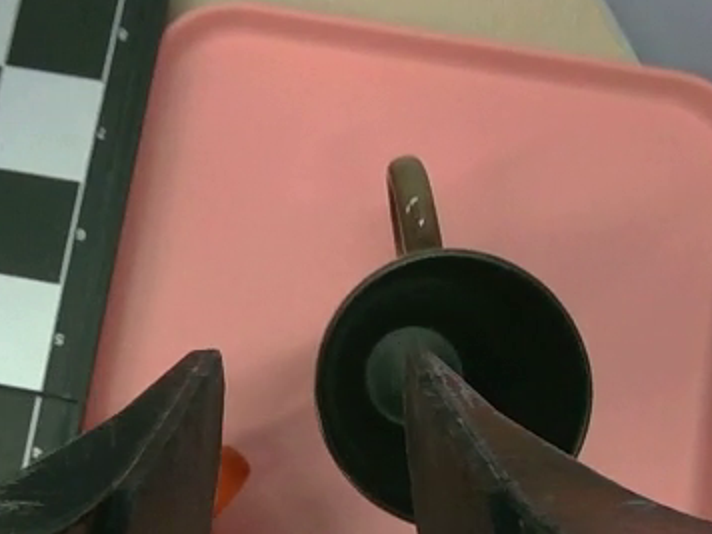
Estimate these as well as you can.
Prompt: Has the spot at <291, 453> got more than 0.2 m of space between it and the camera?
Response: Yes.

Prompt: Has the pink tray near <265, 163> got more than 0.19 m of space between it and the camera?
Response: Yes.

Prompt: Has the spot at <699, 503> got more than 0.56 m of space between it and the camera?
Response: No.

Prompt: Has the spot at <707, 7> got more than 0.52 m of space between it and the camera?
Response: No.

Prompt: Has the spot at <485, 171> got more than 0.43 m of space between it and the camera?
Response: No.

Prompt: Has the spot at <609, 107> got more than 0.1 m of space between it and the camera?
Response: Yes.

